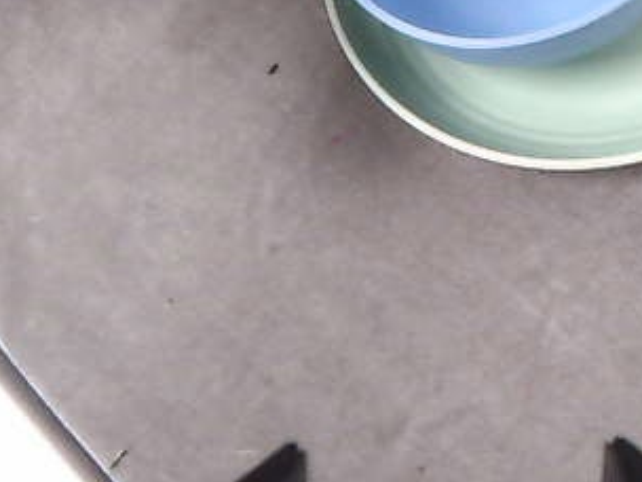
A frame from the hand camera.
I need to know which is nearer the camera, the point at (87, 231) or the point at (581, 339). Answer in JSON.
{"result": "point at (581, 339)"}
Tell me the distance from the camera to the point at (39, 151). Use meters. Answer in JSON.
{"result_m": 0.409}
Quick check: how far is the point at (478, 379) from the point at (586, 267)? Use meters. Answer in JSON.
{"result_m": 0.052}
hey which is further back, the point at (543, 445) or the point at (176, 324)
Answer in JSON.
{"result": "point at (176, 324)"}
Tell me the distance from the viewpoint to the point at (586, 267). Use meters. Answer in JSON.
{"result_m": 0.308}
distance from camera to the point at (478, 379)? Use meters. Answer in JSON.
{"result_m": 0.312}
